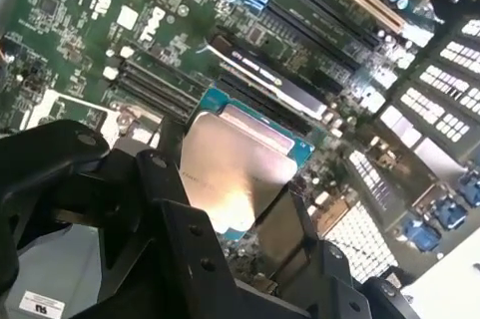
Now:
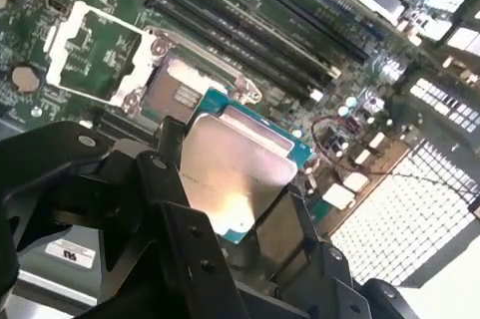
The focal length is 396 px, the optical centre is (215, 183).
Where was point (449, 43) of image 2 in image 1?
[381, 118]
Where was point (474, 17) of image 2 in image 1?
[400, 99]
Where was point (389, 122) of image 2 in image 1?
[332, 182]
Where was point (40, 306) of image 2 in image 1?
out of view
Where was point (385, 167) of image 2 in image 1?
[329, 222]
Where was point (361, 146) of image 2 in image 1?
[308, 201]
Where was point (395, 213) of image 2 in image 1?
hidden
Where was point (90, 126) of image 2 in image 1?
hidden
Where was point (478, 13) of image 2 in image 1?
[403, 96]
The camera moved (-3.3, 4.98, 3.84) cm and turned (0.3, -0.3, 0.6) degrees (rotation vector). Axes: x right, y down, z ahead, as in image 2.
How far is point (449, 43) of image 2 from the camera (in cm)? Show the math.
Same point in image 1: (381, 118)
Lens distortion: small
With the camera's turn undone = (381, 118) rotated by (-0.3, 0.3, -0.6) degrees = (383, 118)
Shift in y = 118 − 43 = 75 px
Pixels from centre = 118 − 183 = -65 px
Depth = (focal length × move down − pixels from centre × move ahead) ÷ shift = (396 × 4.98 − (-65) × 3.84) ÷ 75 = (1972.08 − (-249.6)) ÷ 75 = 2221.68 ÷ 75 = 29.6 cm
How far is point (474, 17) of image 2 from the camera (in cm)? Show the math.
Same point in image 1: (400, 99)
Lens distortion: small
With the camera's turn undone = (400, 99) rotated by (-0.3, 0.3, -0.6) degrees = (401, 99)
Shift in y = 99 − 17 = 82 px
Pixels from centre = 99 − 183 = -84 px
Depth = (focal length × move down − pixels from centre × move ahead) ÷ shift = (396 × 4.98 − (-84) × 3.84) ÷ 82 = (1972.08 − (-322.56)) ÷ 82 = 2294.64 ÷ 82 = 28.0 cm
